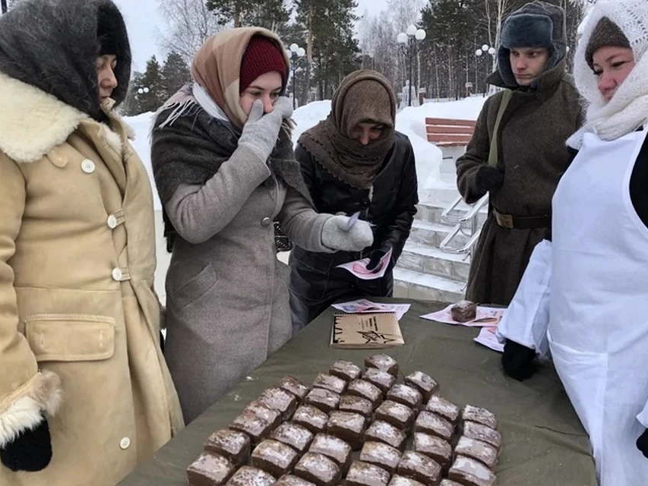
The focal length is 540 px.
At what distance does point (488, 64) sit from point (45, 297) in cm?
2057

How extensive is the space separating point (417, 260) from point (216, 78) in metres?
4.10

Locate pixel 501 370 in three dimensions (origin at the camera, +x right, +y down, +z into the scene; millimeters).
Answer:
(558, 401, 1715)

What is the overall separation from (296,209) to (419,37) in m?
15.1

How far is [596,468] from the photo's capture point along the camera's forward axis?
131 centimetres

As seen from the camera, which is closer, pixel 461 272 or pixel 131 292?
pixel 131 292

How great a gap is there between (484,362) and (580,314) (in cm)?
45

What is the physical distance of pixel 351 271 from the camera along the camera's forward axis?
227 centimetres

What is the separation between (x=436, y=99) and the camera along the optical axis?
21759mm

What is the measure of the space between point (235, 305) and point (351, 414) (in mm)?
547

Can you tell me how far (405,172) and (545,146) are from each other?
0.63 metres

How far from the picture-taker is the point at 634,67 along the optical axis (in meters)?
1.32

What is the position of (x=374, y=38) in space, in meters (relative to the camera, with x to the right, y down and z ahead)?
(2.06, -8.39, 22.29)

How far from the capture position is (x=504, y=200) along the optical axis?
8.35 ft

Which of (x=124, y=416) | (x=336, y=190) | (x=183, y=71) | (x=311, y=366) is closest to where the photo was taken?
(x=124, y=416)

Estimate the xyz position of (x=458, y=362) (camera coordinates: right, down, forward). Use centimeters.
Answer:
(44, 39, 177)

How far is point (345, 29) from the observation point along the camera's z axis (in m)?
18.2

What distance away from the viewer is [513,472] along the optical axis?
1.22 m

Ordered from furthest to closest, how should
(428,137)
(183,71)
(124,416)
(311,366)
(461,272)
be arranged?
(183,71)
(428,137)
(461,272)
(311,366)
(124,416)

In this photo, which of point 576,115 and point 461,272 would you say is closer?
point 576,115

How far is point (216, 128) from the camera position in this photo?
171cm

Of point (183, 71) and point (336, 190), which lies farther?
point (183, 71)

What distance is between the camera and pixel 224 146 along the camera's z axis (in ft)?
5.63
